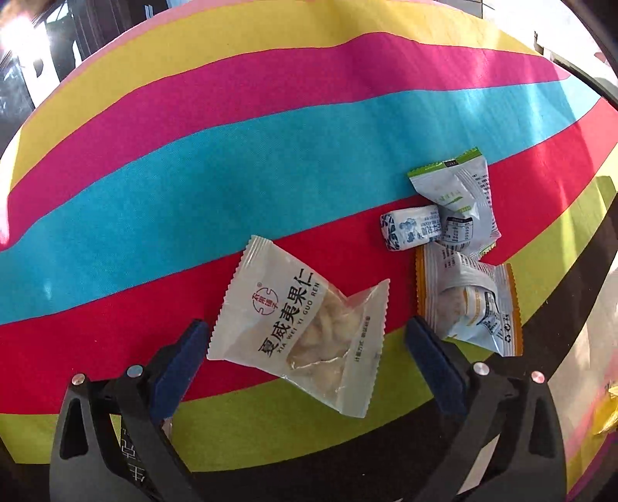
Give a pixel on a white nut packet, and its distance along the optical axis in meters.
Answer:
(297, 328), 0.094 meters

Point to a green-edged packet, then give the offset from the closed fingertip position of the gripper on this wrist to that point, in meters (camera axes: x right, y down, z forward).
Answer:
[458, 201], offset (0.073, -0.060, -0.034)

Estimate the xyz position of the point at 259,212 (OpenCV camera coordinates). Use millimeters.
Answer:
(-22, -19, 106)

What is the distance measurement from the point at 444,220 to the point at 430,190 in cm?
1.6

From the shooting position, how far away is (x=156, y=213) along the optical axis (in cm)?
9.5

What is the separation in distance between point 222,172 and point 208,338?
76 millimetres

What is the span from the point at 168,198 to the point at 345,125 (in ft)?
0.307

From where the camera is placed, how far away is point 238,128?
9.7cm

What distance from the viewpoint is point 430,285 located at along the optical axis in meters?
0.102

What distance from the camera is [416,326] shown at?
0.096 metres

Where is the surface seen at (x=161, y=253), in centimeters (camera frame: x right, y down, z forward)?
(-7.0, 0.0, 9.8)

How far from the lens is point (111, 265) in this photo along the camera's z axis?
91 millimetres

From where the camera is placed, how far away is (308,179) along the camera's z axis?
0.110 m

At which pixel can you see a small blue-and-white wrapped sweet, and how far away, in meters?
[410, 228], 0.105 meters

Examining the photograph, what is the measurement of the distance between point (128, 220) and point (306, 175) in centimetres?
9.1

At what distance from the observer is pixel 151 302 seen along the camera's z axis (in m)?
0.097

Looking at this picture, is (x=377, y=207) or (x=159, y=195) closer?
(x=159, y=195)

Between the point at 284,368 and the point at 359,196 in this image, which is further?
the point at 359,196

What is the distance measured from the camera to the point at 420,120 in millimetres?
112

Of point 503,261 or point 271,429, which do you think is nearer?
point 271,429

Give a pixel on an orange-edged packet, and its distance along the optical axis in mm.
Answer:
(469, 303), 84 mm
